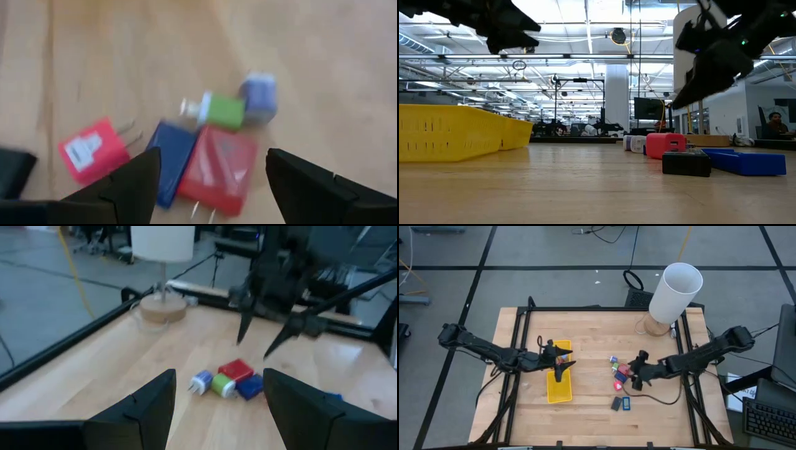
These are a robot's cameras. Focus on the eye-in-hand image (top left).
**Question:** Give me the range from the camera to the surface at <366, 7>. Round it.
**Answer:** I'd say 12 in.

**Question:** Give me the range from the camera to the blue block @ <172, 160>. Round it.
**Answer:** I'd say 6 in.

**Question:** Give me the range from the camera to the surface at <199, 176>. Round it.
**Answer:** I'd say 6 in.

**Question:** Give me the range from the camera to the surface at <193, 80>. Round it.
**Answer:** I'd say 9 in.

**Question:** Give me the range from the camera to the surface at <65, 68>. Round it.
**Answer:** I'd say 8 in.

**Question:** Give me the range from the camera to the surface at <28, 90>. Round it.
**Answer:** I'd say 8 in.

